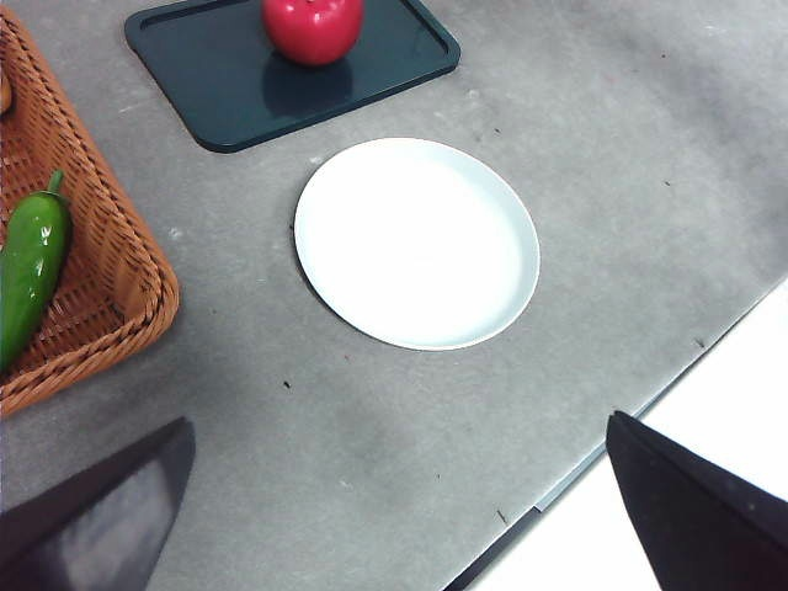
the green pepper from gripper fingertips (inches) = 12
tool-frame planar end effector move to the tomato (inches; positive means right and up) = -3, +5
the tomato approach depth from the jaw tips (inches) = 15
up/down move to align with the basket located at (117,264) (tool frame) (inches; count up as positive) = -1
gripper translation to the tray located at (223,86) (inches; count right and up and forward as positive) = -6, +3, +15
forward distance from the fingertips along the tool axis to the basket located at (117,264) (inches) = 8
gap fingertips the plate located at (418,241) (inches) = 12
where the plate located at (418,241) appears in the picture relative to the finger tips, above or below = above
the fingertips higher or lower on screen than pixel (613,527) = higher
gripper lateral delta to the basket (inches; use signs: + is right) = -7
